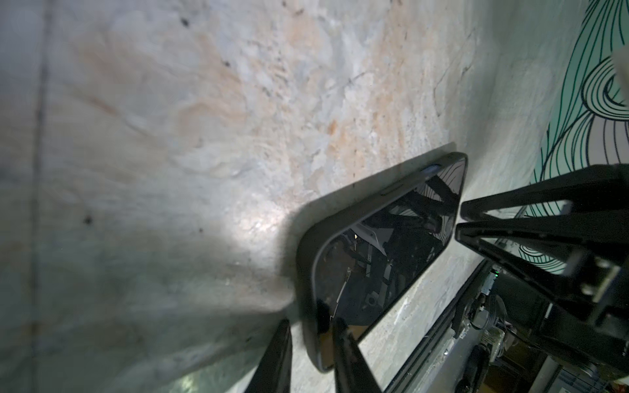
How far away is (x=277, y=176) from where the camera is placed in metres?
0.073

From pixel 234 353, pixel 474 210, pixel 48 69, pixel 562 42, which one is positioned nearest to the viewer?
pixel 48 69

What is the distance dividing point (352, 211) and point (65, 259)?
0.276ft

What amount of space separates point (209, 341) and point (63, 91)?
0.234 ft

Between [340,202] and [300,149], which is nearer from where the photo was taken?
[300,149]

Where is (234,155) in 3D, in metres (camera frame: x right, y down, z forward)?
(-0.022, -0.012, 0.063)

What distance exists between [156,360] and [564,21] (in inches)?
19.37

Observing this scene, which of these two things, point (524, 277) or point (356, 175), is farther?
point (524, 277)

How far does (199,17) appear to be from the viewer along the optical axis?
0.050 m

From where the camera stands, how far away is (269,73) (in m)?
0.063

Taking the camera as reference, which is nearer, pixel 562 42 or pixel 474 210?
pixel 474 210

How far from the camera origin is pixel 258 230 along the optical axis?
74mm

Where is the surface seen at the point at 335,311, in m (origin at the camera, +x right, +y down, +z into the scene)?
(0.011, 0.044, 0.095)

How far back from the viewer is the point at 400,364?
0.219 m

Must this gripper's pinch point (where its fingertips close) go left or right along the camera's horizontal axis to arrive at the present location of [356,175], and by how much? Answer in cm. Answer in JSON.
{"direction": "right", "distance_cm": 2.2}

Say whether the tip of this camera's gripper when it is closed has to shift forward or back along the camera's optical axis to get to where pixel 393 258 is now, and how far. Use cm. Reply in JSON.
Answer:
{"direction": "forward", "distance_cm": 2.6}

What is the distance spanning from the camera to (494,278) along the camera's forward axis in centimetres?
34.2

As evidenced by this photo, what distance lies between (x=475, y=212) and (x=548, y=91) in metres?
0.319

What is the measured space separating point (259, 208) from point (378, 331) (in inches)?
5.56

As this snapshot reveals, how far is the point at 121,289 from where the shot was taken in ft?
0.177

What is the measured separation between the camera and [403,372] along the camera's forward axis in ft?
0.747

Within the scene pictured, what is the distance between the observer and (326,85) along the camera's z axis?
3.00 inches

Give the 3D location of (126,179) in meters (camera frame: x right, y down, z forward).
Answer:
(-0.041, -0.005, 0.049)

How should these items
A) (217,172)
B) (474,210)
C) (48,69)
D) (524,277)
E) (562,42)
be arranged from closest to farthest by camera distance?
(48,69) < (217,172) < (524,277) < (474,210) < (562,42)

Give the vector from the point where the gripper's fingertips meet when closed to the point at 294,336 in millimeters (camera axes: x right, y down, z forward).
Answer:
(-6, 6, 7)

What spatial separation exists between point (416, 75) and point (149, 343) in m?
0.143

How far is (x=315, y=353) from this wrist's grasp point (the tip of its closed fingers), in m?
0.010
